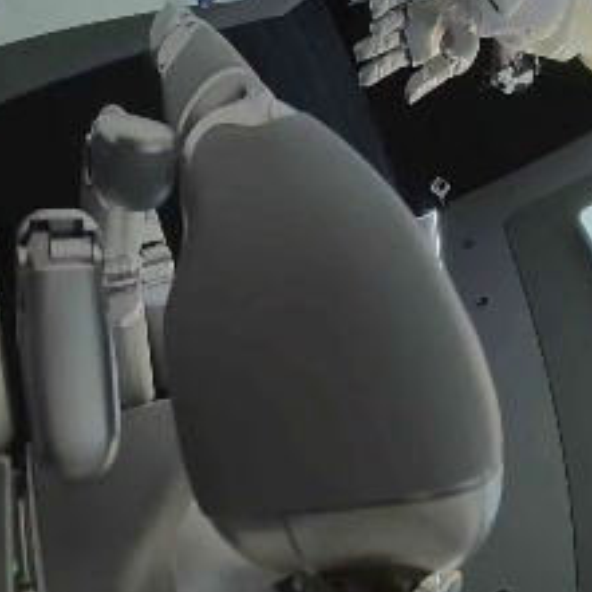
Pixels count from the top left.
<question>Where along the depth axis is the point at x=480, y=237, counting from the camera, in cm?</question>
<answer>259.7</answer>
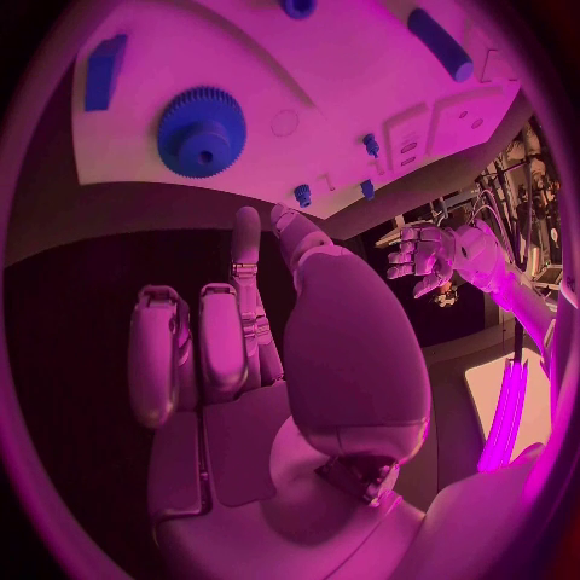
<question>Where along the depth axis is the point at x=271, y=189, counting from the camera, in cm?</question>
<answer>18.2</answer>
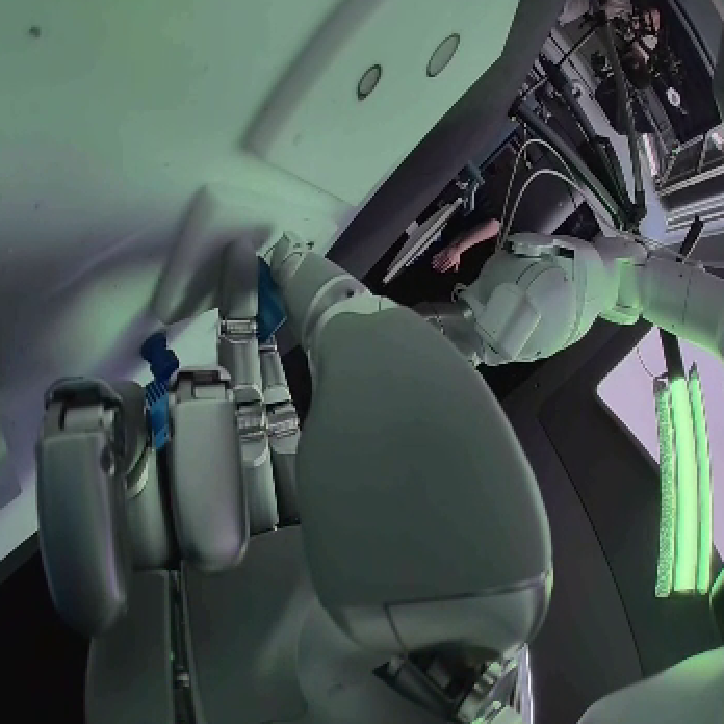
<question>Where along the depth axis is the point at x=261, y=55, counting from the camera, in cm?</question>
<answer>5.3</answer>
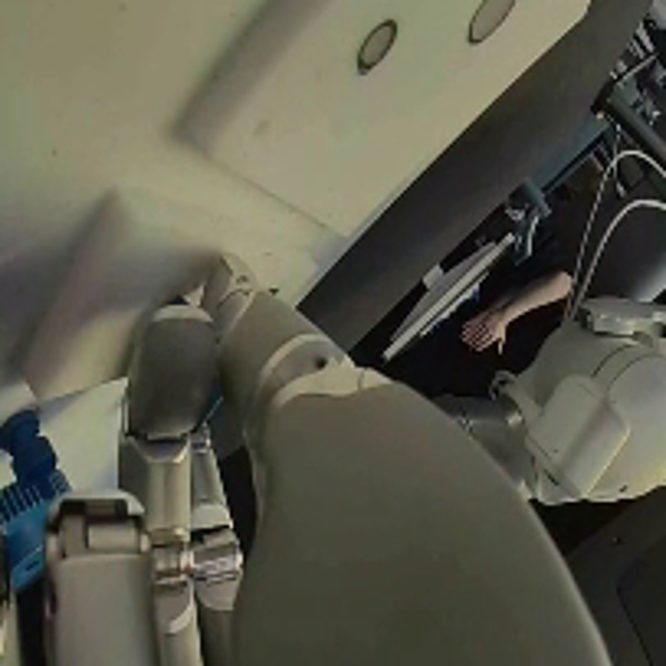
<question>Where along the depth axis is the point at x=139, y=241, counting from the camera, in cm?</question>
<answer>9.1</answer>
